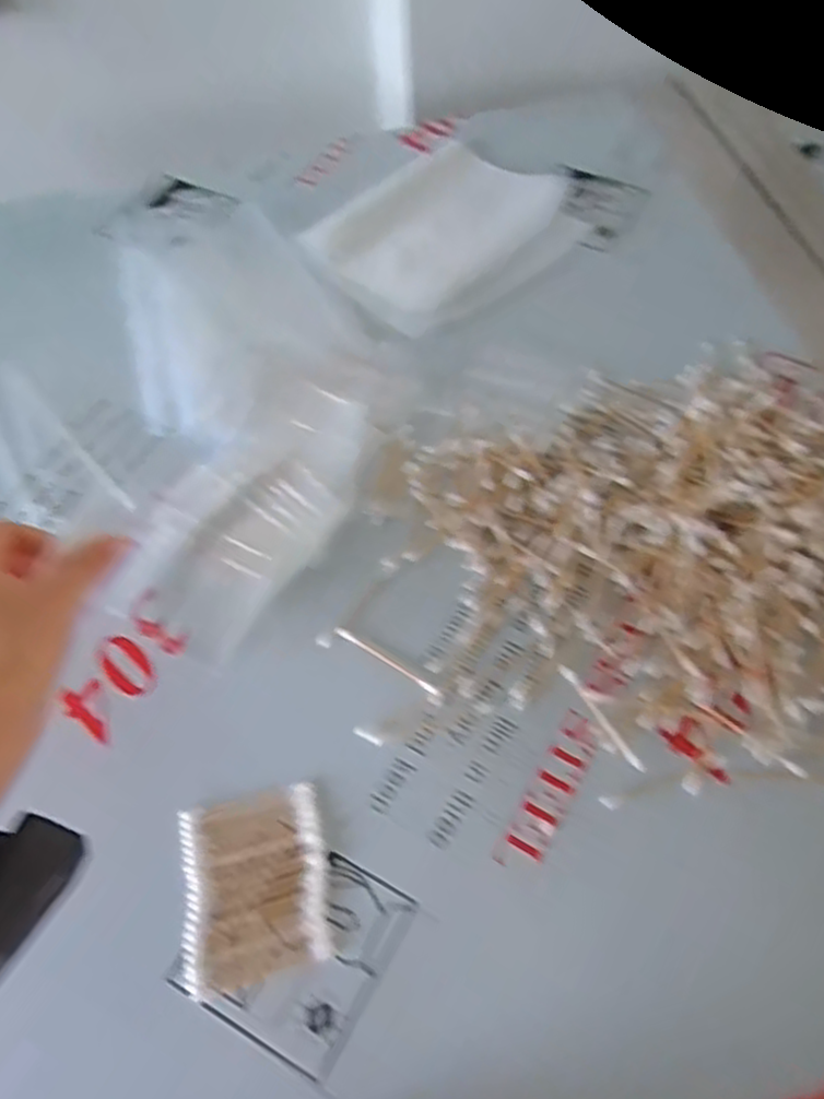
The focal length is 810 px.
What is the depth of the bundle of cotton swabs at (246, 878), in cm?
42.0
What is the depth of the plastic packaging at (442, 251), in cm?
66.2
